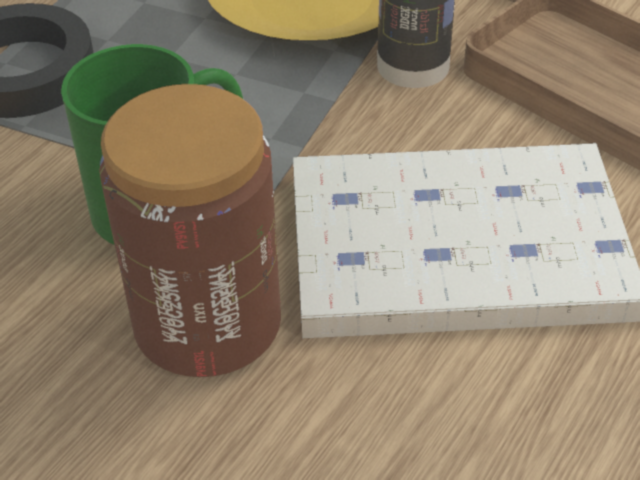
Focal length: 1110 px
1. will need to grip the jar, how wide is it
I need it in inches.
About 3.4 inches.
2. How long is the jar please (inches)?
About 6.6 inches.
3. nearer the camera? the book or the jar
The jar, it seems.
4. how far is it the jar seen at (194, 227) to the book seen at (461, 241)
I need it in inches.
About 8.1 inches, straight-line.
